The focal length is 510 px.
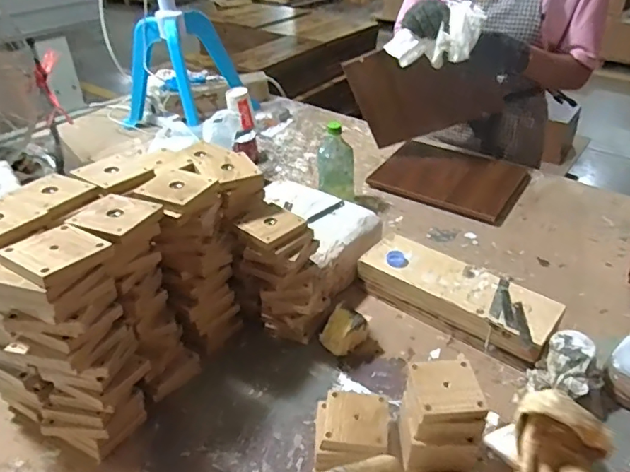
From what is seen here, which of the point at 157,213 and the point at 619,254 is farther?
the point at 619,254

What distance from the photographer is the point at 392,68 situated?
114.6 centimetres

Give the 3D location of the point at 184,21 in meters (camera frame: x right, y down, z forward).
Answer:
(-0.346, -0.570, 1.387)

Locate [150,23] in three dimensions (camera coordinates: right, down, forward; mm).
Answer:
(-425, -550, 1356)

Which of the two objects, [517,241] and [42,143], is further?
[42,143]

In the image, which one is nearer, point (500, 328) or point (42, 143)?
point (500, 328)

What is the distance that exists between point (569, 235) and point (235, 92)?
0.96 m

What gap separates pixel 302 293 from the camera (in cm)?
80.7

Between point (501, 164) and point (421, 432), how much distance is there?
0.85 metres

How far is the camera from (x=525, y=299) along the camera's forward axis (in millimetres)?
822

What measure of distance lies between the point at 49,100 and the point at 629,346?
132.9 cm

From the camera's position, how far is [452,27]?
1065mm

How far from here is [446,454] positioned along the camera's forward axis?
2.031 feet

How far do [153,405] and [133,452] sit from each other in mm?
77

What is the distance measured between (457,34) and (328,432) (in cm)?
83.7

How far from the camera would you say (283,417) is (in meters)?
0.73

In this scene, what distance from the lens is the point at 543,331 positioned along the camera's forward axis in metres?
0.76

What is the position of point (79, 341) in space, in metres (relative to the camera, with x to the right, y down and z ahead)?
(-0.264, 0.119, 0.584)

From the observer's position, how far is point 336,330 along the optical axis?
0.82 metres

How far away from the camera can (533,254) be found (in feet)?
3.34

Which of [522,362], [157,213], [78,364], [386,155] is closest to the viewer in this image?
[78,364]

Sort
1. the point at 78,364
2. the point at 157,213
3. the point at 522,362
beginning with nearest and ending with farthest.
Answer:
the point at 78,364, the point at 157,213, the point at 522,362
